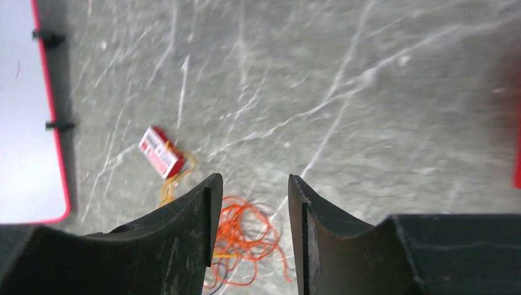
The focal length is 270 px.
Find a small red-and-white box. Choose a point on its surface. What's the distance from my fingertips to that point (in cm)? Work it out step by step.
Where the fingertips would meet: at (254, 179), depth ≈ 14.9 cm
Small red-and-white box: at (165, 159), depth ≈ 36.0 cm
Forward = object depth - fingertip depth = 36.0 - 14.9 = 21.1 cm
Right of the fingertips ≈ -12.9 cm
Down from the fingertips ≈ -0.1 cm
Distance = √(forward² + right² + down²) = √(21.1² + (-12.9)² + (-0.1)²) = 24.7 cm
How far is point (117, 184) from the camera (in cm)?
43.2
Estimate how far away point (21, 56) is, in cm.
43.8
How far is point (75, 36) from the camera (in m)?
0.461
